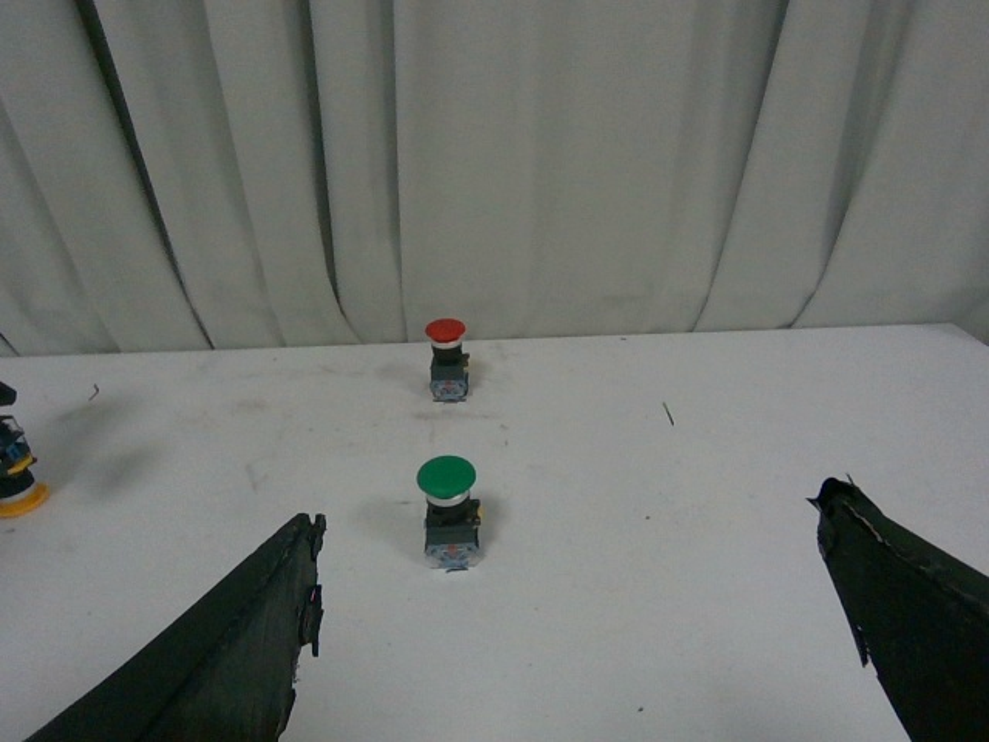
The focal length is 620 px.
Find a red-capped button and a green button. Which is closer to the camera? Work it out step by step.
Red-capped button: at (444, 331), depth ≈ 58.2 cm
Green button: at (444, 478), depth ≈ 40.3 cm
Comparison: 40.3 < 58.2
Closer to the camera: green button
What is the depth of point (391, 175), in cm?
60.1
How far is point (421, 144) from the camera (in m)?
0.579
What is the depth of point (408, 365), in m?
0.677
